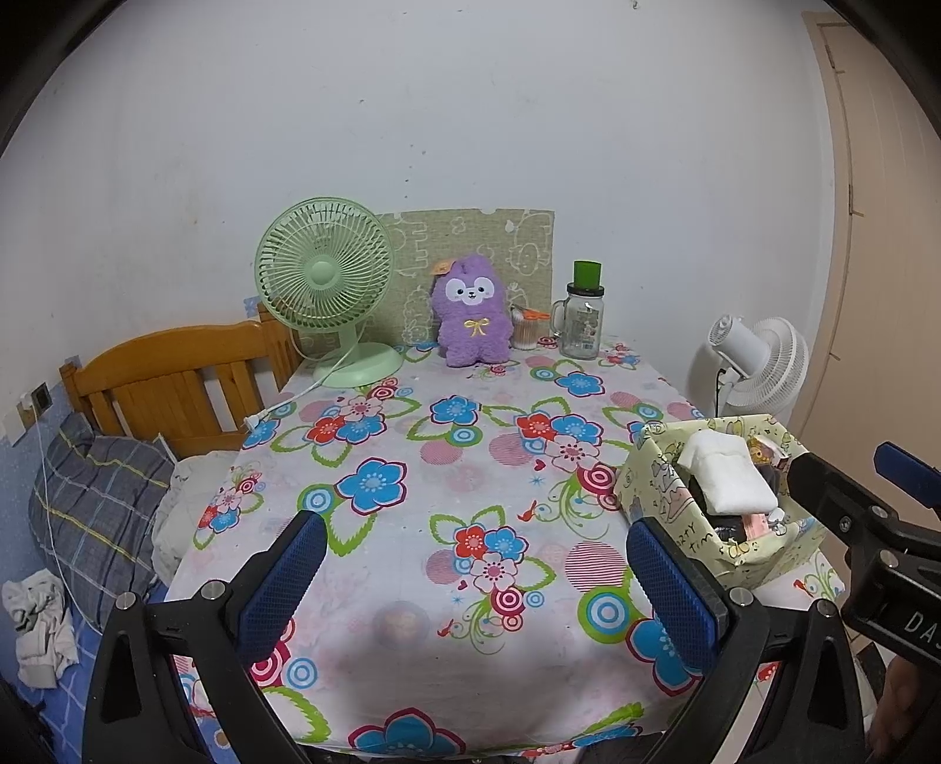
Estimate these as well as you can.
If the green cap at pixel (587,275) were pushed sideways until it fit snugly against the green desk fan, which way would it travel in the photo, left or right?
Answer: left
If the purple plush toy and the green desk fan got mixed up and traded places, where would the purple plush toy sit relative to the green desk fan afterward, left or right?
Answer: left
